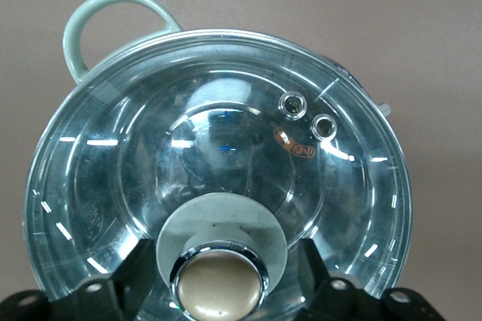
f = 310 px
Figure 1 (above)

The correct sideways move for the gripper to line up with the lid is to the left.
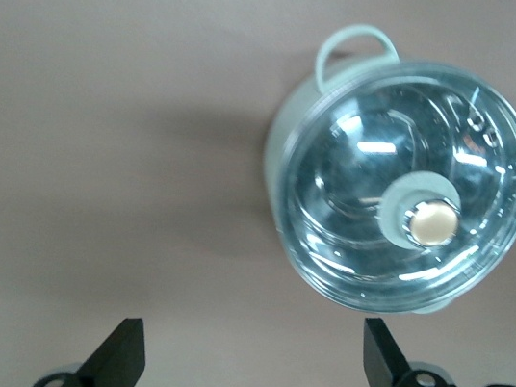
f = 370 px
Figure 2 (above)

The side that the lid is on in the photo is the right.
